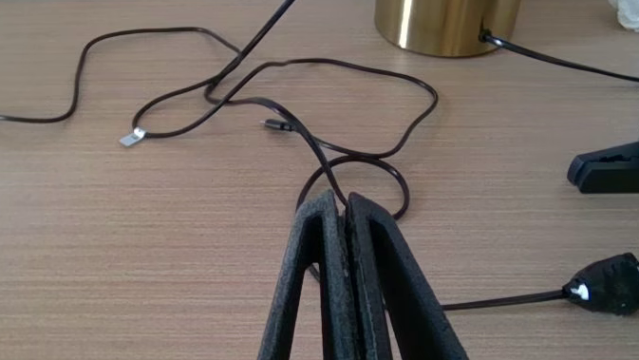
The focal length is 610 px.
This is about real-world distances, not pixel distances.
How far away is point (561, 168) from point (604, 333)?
132 millimetres

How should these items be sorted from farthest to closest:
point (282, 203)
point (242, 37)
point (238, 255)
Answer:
point (242, 37)
point (282, 203)
point (238, 255)

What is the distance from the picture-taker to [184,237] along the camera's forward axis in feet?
1.214

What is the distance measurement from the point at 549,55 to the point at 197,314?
369 millimetres

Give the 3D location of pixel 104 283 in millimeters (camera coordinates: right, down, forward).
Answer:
(-122, 59, 342)

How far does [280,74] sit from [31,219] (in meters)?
0.222

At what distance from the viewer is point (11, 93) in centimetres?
47.6

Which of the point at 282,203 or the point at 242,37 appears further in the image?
the point at 242,37

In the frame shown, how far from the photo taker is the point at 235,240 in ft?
1.209

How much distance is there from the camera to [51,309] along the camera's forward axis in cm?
32.8

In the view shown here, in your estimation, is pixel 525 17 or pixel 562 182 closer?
pixel 562 182

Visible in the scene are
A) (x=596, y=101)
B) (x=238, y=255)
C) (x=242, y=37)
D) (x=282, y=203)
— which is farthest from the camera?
(x=242, y=37)

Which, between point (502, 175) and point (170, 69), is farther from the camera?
point (170, 69)

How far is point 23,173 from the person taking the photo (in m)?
0.409

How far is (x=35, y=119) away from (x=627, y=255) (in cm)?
39.7

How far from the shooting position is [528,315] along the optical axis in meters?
0.337

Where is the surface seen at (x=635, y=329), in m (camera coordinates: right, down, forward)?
(0.171, 0.081, 0.334)

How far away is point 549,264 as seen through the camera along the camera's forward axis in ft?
1.201

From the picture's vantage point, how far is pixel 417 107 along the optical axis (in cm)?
47.1

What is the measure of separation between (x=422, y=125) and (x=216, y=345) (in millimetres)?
228

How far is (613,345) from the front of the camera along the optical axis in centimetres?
32.6

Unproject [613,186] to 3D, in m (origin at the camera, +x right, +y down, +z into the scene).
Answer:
(0.190, 0.005, 0.407)

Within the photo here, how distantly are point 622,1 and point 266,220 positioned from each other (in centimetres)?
38.2
